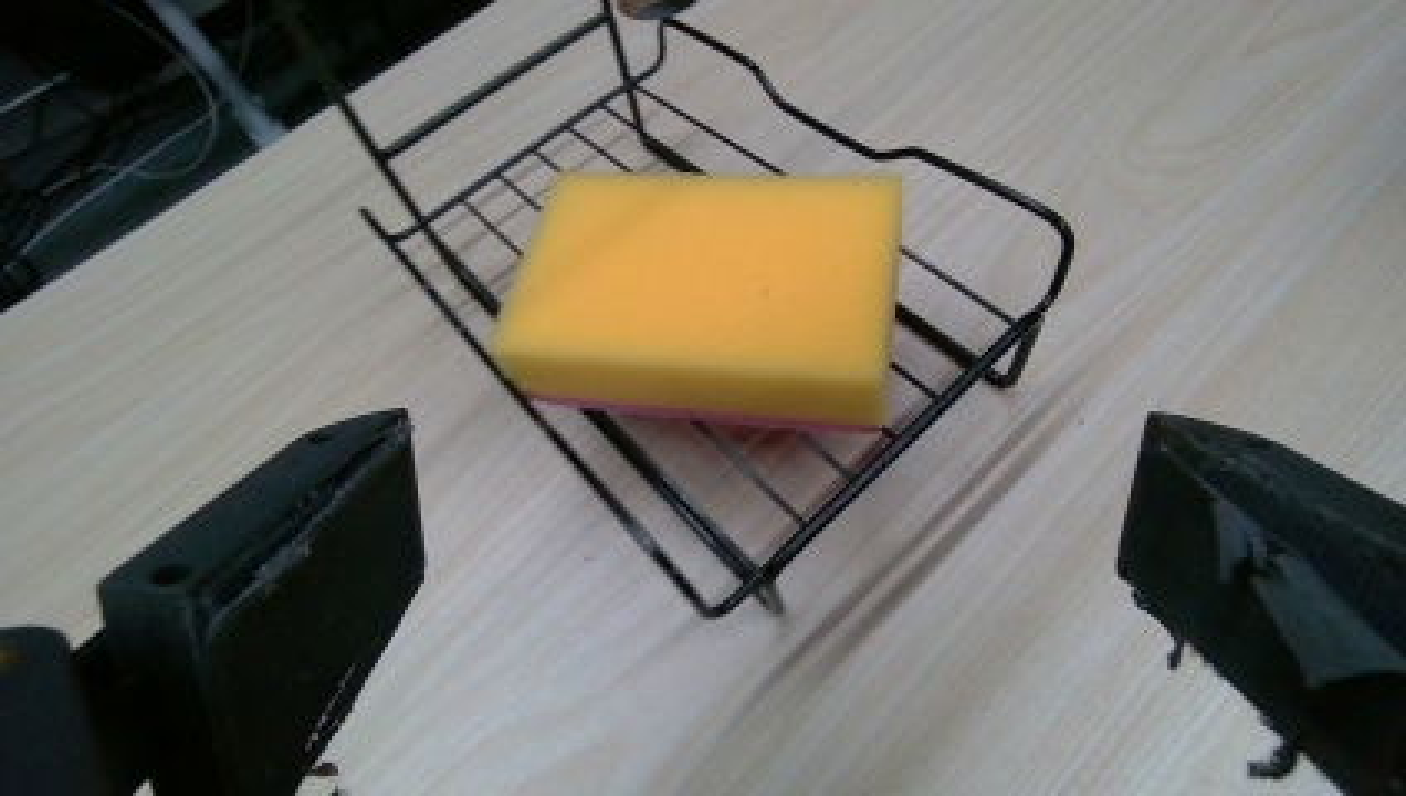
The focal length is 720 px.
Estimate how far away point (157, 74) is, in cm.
159.0
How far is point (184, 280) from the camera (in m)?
0.336
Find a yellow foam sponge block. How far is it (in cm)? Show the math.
Location: (701, 303)
Edge pixels: (509, 298), (894, 302)
Span in the image = √((894 - 509)² + (302 - 298)²) = 385 px
Actual span ≈ 10.9 cm
Distance from the camera = focal length · actual span / span in the image = 720 · 10.9 / 385 = 20.4 cm
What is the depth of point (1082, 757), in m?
0.182
